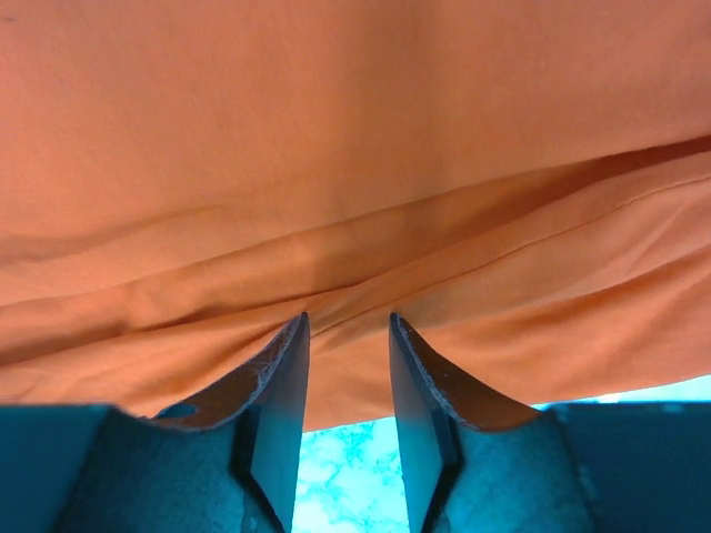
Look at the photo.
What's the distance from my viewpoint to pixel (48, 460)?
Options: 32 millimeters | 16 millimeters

32 millimeters

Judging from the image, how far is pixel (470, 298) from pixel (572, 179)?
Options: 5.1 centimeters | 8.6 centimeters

5.1 centimeters

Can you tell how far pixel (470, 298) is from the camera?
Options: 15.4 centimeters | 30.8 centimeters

15.4 centimeters

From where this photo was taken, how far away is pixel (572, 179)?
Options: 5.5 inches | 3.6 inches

5.5 inches

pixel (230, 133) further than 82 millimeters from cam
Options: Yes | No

Yes

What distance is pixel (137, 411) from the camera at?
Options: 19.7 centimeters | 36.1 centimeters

19.7 centimeters

